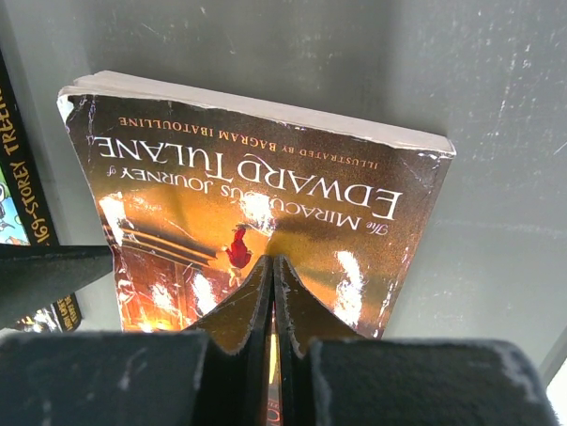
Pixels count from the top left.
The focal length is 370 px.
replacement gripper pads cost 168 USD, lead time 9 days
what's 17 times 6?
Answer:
17 times 6 is 102.
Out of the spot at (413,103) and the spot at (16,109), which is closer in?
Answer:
the spot at (413,103)
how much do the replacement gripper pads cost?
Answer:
168 USD
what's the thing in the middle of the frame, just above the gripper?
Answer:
It's a worn paperback book lying on a grey surface.
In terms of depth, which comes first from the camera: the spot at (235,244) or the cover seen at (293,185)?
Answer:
the cover seen at (293,185)
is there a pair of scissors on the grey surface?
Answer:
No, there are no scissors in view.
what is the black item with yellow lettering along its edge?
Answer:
It looks like another book, only partly in view.
